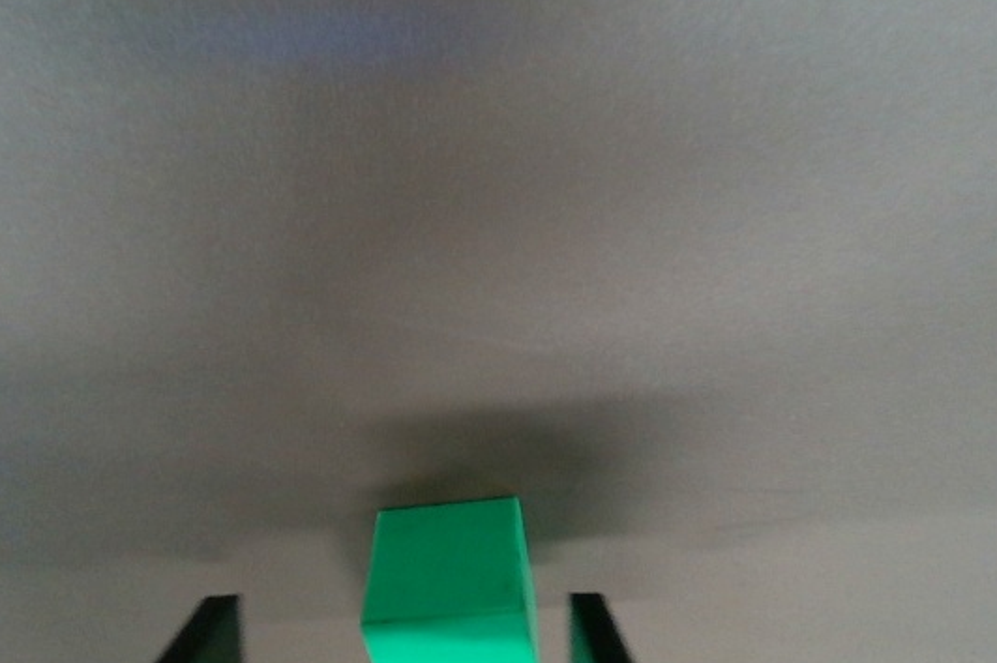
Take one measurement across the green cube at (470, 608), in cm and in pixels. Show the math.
Actual size ≈ 3.7 cm
Edge pixels: (361, 617), (535, 604)
Size in pixels = √((535 - 361)² + (617 - 604)²) = 174 px
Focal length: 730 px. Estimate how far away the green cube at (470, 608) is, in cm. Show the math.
Depth = focal length · actual size / size in pixels = 730 · 3.7 / 174 = 15.5 cm
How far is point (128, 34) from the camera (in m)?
0.12
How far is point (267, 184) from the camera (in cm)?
13.8
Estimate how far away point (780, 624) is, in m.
0.20
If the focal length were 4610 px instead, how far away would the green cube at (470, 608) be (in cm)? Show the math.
Depth = focal length · actual size / size in pixels = 4610 · 3.7 / 174 = 98.0 cm
